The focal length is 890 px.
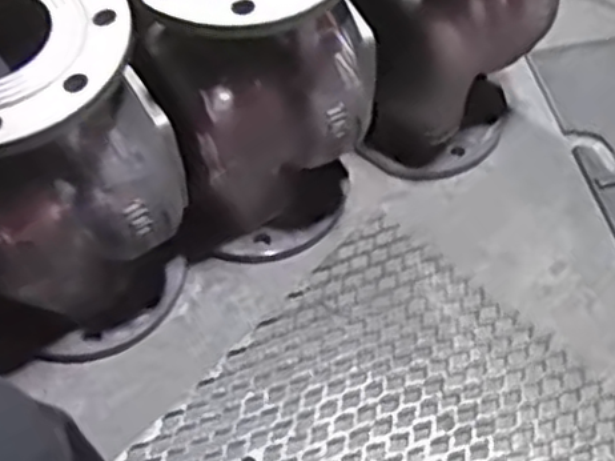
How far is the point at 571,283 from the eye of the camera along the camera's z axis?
3.191 ft

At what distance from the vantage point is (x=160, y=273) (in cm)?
92.9

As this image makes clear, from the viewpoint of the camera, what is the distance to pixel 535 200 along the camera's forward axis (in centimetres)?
102.2

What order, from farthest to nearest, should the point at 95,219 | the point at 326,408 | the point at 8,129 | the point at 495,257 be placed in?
the point at 495,257, the point at 326,408, the point at 95,219, the point at 8,129

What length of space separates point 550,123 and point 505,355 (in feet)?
1.014

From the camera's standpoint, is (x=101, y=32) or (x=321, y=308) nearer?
(x=101, y=32)

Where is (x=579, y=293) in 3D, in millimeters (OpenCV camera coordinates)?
(294, 68, 967)

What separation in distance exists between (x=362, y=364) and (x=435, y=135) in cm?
27.4

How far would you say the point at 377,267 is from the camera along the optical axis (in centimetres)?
97.6

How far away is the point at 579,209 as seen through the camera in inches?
39.90

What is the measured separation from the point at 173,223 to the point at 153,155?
101 millimetres

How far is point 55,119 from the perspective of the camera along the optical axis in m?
0.646

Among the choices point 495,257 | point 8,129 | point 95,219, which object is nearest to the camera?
point 8,129

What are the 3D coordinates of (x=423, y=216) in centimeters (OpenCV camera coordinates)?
(13.2, -1.6, 101.1)

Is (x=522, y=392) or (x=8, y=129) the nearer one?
(x=8, y=129)

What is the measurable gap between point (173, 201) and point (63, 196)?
0.100m

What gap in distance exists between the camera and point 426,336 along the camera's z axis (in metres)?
0.939

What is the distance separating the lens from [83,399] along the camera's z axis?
908 mm

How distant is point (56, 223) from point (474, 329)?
1.456ft

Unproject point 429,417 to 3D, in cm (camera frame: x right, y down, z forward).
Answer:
(11.9, 18.2, 88.6)

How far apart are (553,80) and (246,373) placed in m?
0.535

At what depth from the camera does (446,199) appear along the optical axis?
3.360 ft

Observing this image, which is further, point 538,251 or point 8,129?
point 538,251
